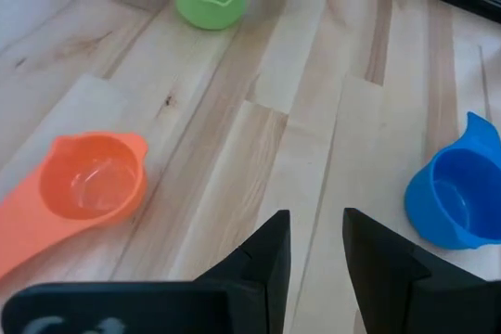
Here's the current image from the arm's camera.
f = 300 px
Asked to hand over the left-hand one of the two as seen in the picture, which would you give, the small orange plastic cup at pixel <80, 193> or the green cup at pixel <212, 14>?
The small orange plastic cup.
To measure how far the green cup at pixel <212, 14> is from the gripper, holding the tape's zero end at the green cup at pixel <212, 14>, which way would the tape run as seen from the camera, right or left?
Right.
